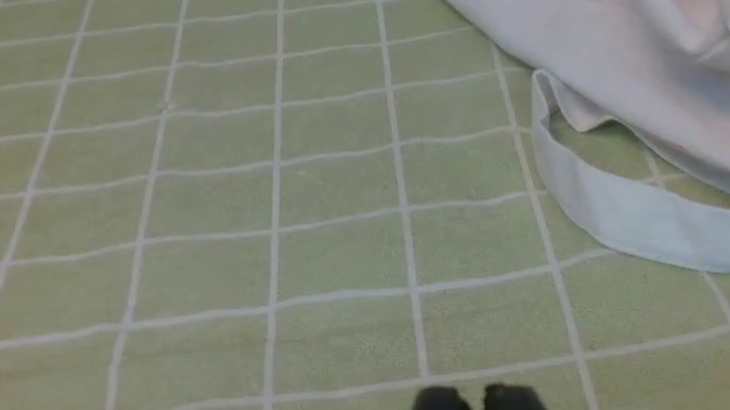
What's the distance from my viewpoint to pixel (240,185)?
374 mm
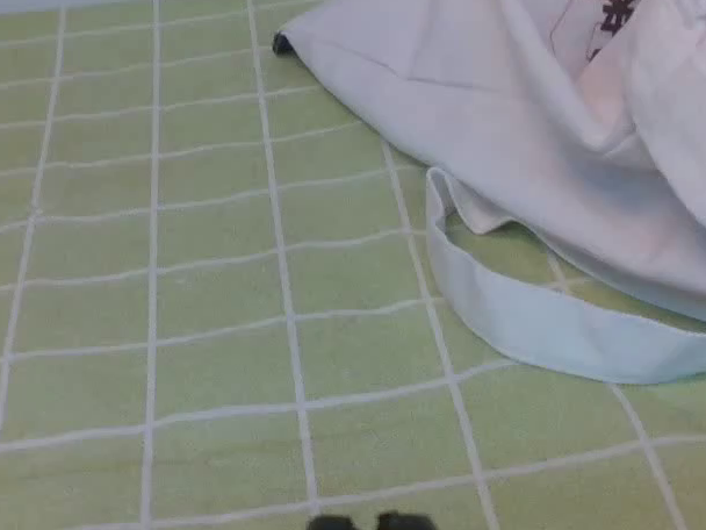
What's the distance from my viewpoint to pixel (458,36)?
415 mm
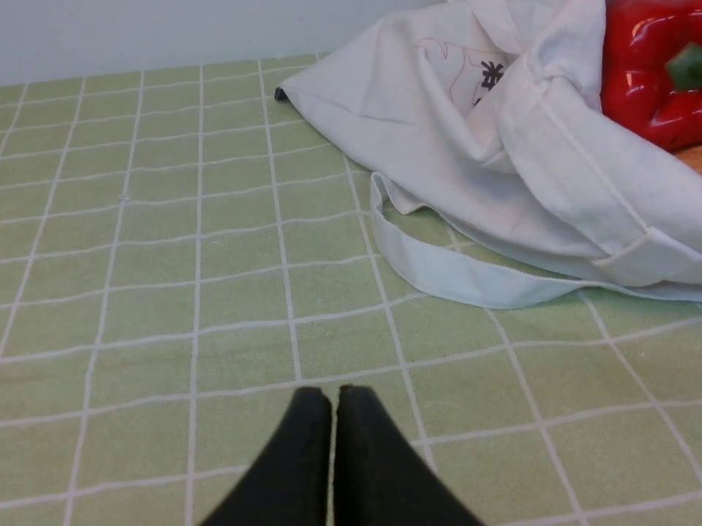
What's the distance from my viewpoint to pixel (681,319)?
316 mm
